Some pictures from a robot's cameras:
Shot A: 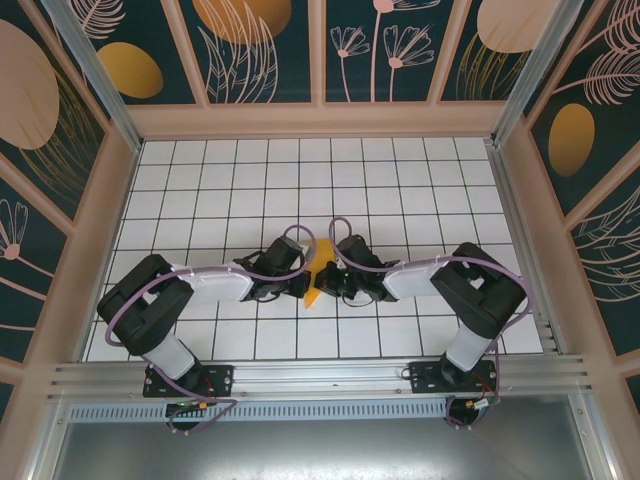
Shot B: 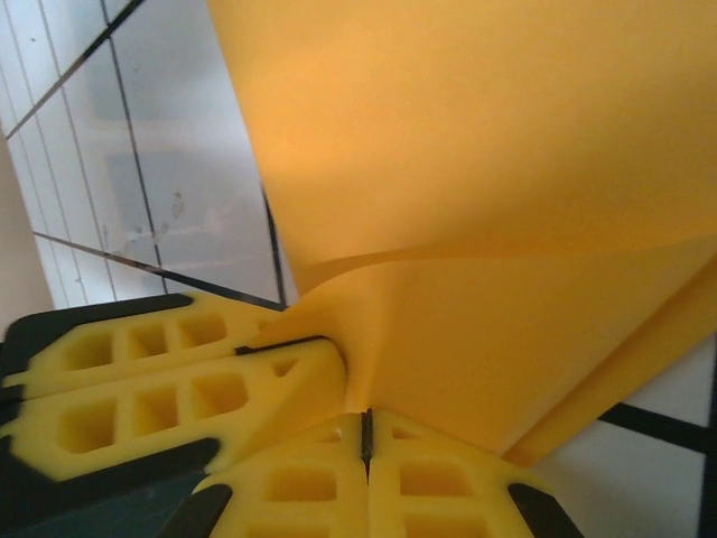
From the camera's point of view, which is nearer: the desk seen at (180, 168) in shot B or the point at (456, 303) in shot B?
the point at (456, 303) in shot B
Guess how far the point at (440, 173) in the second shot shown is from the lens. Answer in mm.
about 76 mm
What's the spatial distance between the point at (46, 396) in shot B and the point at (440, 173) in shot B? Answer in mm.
about 85 mm
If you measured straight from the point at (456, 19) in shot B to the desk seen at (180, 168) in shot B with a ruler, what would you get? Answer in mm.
about 119 mm
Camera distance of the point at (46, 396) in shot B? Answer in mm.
about 85 mm
